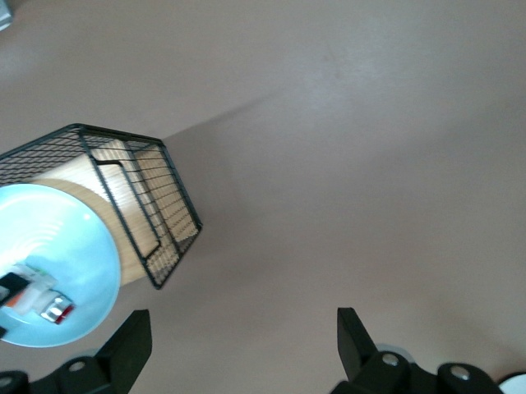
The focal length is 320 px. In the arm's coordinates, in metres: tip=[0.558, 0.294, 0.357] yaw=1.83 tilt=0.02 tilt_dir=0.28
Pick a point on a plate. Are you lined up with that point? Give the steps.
Plate: at (52, 233)
Going straight down, the gripper lands at: (256, 205)
Error right in the image ≈ -0.223 m
Error up in the image ≈ -0.002 m
Image right, in the arm's axes = (cos(yaw), sin(yaw)) = (cos(1.83), sin(1.83)) = (-0.256, 0.967)
Image up, in the arm's axes = (-sin(yaw), cos(yaw)) = (-0.967, -0.256)
Move = error right × image right + error up × image up = -0.223 × (-0.256, 0.967) + (-0.002) × (-0.967, -0.256) = (0.059, -0.215) m
Target = tip + move = (0.558, 0.294) + (0.059, -0.215) = (0.617, 0.079) m
Distance to move = √(0.059² + (-0.215)²) = 0.223 m
Lined up (within 0.02 m)? 0.223 ≥ 0.02, so no
